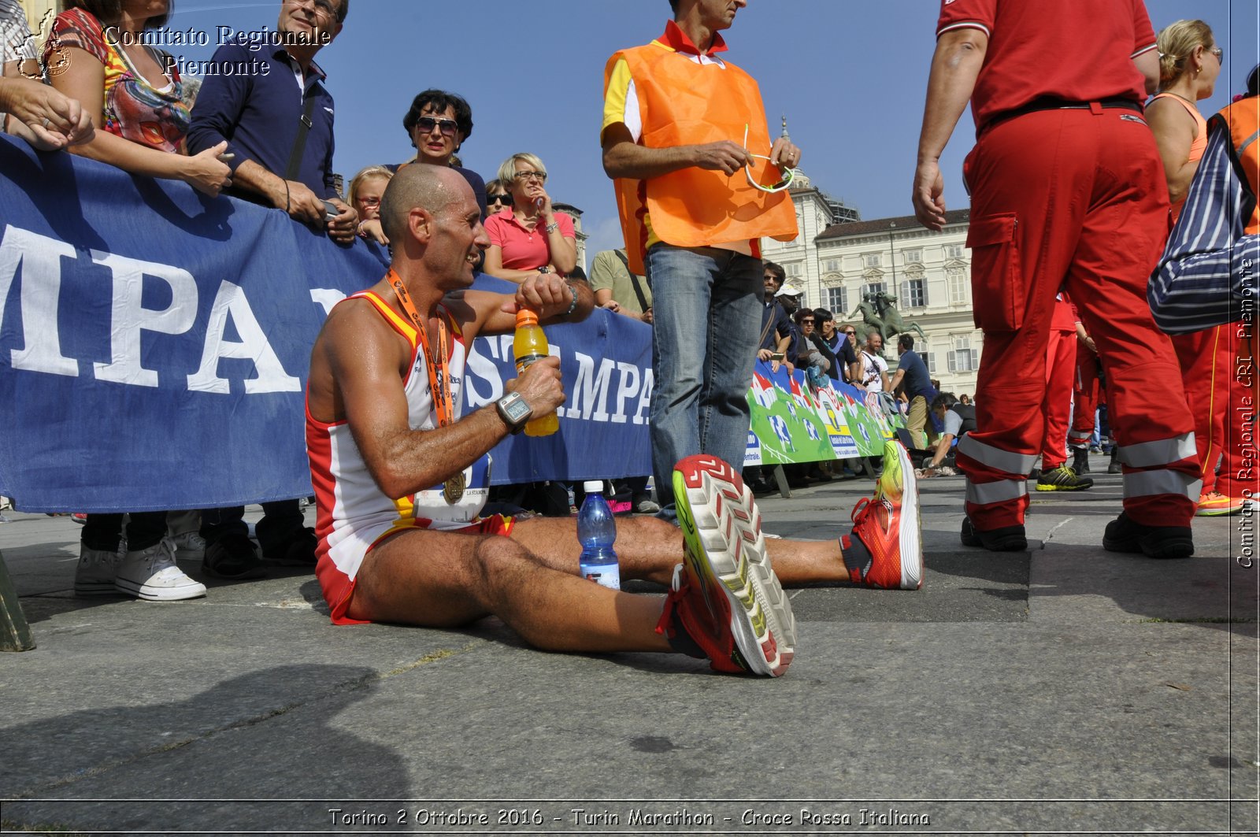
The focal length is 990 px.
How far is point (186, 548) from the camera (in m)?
5.23
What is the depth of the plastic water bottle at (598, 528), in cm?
304.9
